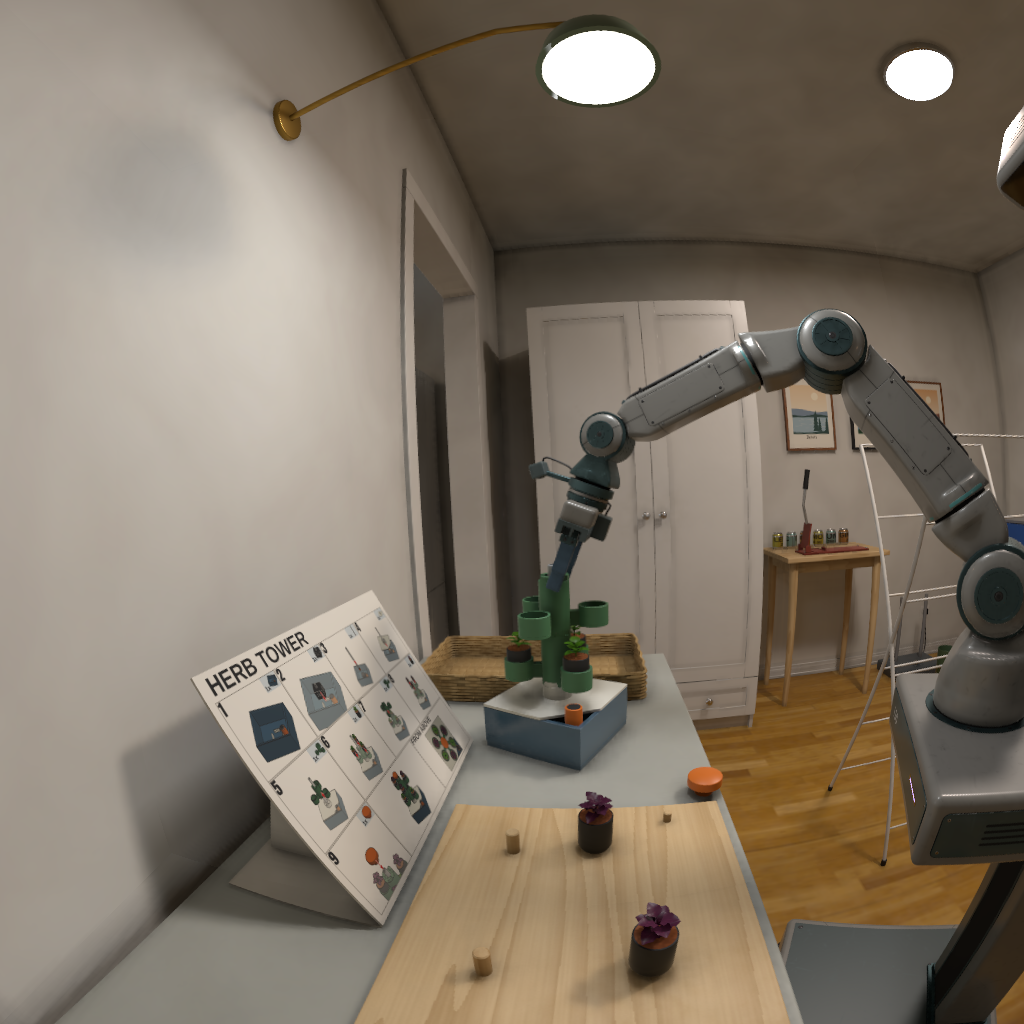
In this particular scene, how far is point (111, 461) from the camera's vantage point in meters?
0.38

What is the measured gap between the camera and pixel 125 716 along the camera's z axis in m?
0.37

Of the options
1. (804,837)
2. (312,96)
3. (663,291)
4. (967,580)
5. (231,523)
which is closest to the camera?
(967,580)

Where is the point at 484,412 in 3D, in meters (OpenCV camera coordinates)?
(-0.127, -0.458, 2.289)

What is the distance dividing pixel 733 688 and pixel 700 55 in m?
2.56

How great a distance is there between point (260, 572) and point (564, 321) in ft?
6.02

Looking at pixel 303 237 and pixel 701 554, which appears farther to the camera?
pixel 701 554

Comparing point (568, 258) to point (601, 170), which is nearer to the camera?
point (601, 170)

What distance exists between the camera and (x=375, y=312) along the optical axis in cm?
105.8

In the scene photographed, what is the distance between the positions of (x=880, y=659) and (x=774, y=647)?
733mm

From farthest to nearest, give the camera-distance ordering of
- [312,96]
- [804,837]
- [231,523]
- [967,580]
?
[804,837], [312,96], [231,523], [967,580]

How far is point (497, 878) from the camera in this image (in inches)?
17.21

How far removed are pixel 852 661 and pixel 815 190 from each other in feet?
8.80

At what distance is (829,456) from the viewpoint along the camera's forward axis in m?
2.51

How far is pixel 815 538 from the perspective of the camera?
2.42 meters

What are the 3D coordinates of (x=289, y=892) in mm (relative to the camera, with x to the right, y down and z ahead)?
(-239, 408, 396)

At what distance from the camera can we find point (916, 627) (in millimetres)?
2461

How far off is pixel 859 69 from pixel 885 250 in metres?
1.77

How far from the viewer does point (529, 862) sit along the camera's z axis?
462 millimetres

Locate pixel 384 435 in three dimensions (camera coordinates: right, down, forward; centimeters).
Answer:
(-28.9, -17.4, 111.2)

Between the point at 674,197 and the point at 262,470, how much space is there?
239.1 centimetres

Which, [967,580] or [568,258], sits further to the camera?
[568,258]

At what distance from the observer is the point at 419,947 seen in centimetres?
33.4
